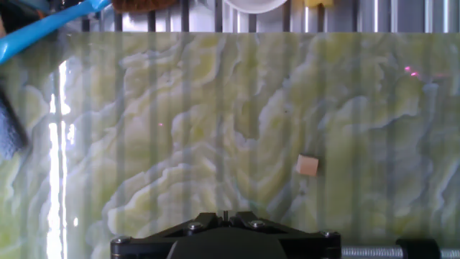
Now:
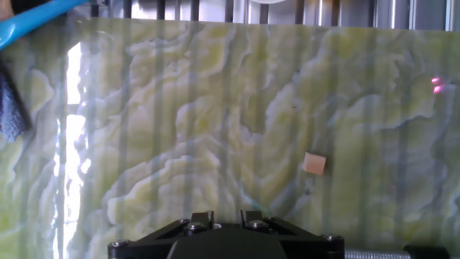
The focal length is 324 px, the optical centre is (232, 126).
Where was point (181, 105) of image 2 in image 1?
[176, 114]
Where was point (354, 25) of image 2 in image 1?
[339, 30]
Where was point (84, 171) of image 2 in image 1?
[82, 184]
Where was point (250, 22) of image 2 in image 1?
[239, 31]
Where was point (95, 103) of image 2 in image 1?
[91, 117]
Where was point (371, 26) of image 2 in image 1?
[355, 30]
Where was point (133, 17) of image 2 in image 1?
[124, 30]
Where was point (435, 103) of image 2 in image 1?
[420, 102]
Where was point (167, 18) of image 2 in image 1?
[158, 30]
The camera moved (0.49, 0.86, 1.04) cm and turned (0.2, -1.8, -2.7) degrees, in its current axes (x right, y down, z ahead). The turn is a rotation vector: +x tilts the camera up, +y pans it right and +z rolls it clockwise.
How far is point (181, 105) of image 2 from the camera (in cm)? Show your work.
In image 1: (176, 114)
Lens distortion: small
With the camera's turn undone = (176, 114) rotated by (-0.2, 1.8, 2.7) degrees = (187, 113)
Disparity in y = 113 − 105 = 8 px, too small to triangulate
Depth ≈ 36.1 cm
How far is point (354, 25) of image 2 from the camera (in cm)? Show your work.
In image 1: (339, 30)
Lens distortion: small
With the camera's turn undone = (339, 30) rotated by (-0.2, 1.8, 2.7) degrees = (355, 36)
Disparity in y = 36 − 25 = 11 px
Pixels from centre = 36 − 126 = -90 px
Depth = (focal length × move down − pixels from centre × move ahead) / disparity = (324 × 0.86 − (-90) × 1.04) / 11 = (278.64 − (-93.6)) / 11 = 372.24 / 11 = 33.8 cm
